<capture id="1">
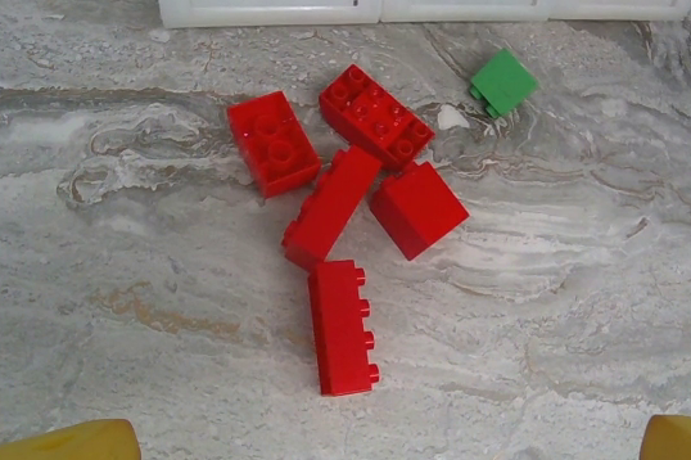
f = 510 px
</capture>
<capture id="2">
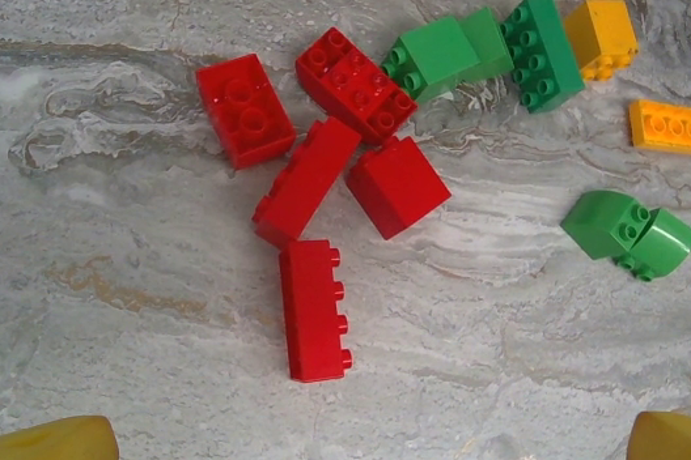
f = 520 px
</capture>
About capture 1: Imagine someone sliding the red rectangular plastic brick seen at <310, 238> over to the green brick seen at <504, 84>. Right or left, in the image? right
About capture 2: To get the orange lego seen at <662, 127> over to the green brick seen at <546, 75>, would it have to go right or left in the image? left
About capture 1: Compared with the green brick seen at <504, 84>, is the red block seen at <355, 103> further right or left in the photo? left
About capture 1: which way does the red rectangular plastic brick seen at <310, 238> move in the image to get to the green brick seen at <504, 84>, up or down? up
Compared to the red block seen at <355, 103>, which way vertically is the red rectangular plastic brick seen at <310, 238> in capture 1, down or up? down
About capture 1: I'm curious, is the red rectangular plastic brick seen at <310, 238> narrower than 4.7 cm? yes
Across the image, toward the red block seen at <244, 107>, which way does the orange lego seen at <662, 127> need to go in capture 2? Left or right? left
